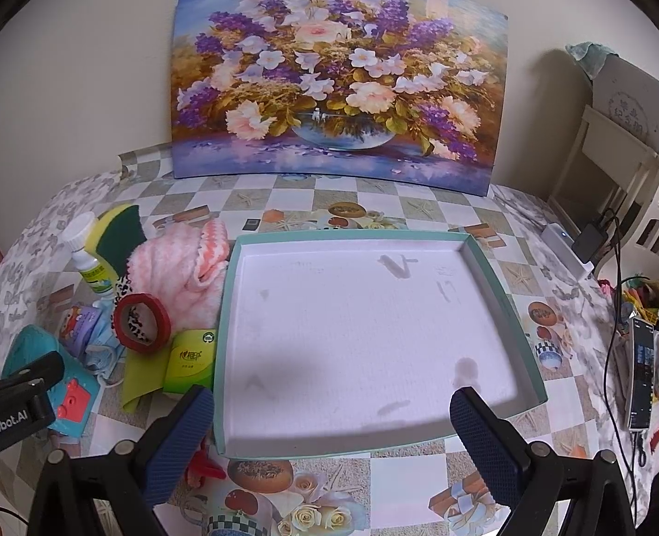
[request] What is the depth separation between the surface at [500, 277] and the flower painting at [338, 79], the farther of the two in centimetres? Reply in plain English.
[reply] The depth gap between the surface at [500, 277] and the farther flower painting at [338, 79] is 5.5 centimeters.
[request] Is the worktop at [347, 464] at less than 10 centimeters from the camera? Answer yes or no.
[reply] No
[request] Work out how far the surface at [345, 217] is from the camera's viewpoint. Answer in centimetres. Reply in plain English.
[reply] As far as I can tell, the surface at [345, 217] is 39.2 centimeters from the camera.
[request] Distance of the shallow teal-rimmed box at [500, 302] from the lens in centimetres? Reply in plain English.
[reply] Seen from the camera, the shallow teal-rimmed box at [500, 302] lies at a depth of 27.9 centimeters.
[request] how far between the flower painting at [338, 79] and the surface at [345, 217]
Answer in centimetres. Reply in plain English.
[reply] The straight-line distance between the flower painting at [338, 79] and the surface at [345, 217] is 23.9 centimeters.
